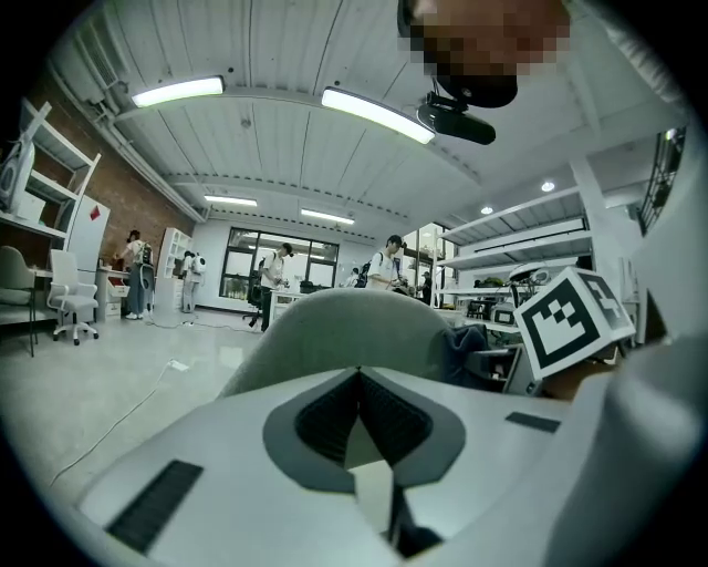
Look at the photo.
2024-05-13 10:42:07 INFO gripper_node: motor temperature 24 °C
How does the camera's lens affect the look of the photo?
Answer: The view is a wide fisheye, with curved lines and dark corners.
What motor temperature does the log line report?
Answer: 24 °C
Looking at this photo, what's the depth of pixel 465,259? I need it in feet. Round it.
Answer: 6 ft
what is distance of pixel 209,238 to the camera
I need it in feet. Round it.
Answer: 13 ft
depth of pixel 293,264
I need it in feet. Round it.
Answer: 16 ft
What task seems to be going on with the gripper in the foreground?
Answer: Unclear; perhaps handling a pale object
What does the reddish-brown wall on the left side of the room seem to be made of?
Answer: Brick
